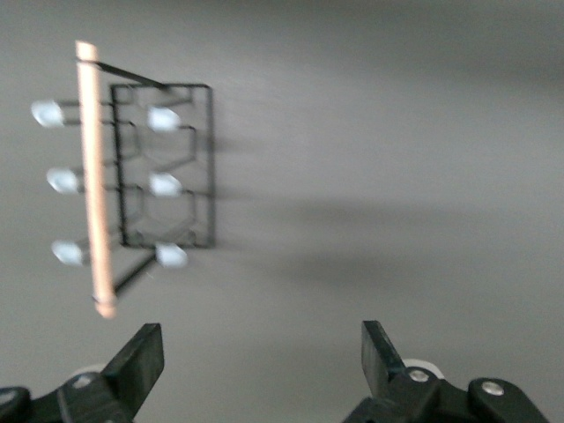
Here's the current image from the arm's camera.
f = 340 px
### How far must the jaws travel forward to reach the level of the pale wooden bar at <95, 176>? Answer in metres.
0.134 m.

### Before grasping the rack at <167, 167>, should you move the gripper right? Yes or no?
No.

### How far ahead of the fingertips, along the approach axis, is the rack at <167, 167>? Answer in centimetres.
32.1 cm.

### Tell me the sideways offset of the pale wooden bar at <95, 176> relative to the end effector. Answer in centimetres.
15.2 cm left.

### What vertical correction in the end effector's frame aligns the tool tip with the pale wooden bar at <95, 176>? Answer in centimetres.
8.4 cm up.

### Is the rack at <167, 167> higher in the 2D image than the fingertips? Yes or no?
Yes.

